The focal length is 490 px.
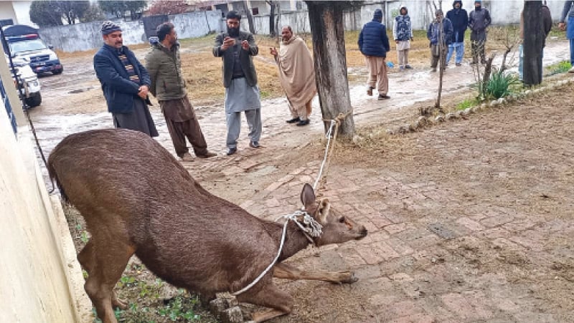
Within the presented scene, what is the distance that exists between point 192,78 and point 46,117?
4968 mm

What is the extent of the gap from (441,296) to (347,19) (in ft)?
87.7

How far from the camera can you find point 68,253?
167 inches

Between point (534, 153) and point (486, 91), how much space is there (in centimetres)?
277

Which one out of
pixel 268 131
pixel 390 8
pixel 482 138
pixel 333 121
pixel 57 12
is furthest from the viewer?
pixel 57 12

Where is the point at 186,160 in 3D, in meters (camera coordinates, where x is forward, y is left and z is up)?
(7.57, 1.55, 0.01)

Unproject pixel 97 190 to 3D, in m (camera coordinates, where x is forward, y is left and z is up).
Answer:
(2.84, 1.09, -0.17)

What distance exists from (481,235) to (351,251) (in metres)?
1.12

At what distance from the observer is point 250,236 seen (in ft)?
10.9

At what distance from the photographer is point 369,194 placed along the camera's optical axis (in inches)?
212

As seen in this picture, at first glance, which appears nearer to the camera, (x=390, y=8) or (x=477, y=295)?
(x=477, y=295)

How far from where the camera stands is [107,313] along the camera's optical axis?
3061mm

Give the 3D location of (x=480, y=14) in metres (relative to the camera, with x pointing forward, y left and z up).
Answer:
(13.88, -5.44, 4.14)

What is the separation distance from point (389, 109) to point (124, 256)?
796 cm

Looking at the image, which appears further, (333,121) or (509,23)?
(509,23)

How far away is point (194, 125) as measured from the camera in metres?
7.50

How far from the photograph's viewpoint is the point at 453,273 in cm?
376

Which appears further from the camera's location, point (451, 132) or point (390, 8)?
point (390, 8)

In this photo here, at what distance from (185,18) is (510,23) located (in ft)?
82.8

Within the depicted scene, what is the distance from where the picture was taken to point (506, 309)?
329 centimetres

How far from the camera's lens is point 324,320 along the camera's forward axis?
11.2ft

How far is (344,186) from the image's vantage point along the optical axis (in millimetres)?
5711

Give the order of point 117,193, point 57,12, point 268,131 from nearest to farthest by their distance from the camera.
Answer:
point 117,193 < point 268,131 < point 57,12
